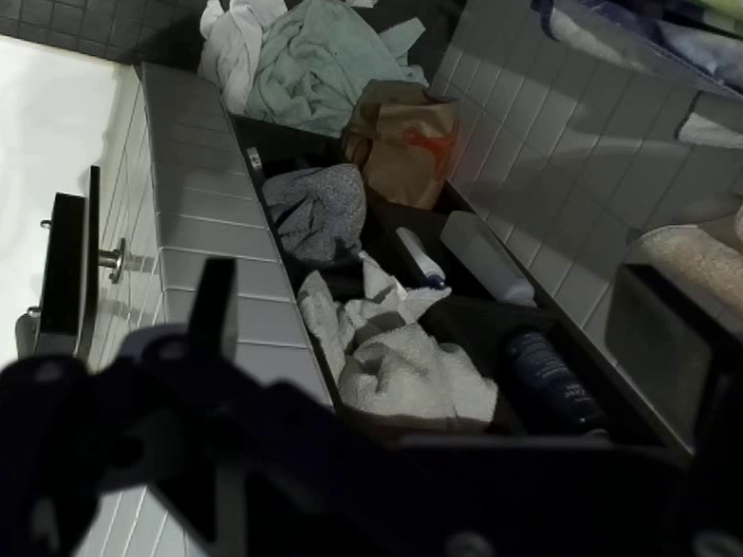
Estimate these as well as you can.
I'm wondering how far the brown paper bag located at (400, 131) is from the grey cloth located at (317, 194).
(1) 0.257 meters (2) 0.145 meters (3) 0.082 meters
1
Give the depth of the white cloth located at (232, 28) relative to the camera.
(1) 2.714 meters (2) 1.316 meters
2
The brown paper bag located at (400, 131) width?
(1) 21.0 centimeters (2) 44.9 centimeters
1
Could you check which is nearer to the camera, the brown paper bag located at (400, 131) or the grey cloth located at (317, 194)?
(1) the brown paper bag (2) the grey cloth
2
